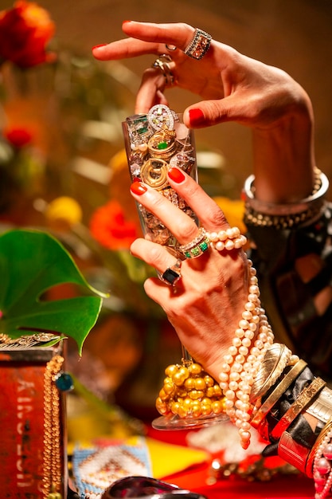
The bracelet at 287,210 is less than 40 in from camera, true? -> Yes.
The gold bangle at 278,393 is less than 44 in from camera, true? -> Yes.
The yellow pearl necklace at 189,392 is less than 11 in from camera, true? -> No.
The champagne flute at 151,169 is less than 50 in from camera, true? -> Yes.
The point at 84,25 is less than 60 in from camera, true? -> Yes.
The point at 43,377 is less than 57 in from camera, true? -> Yes.
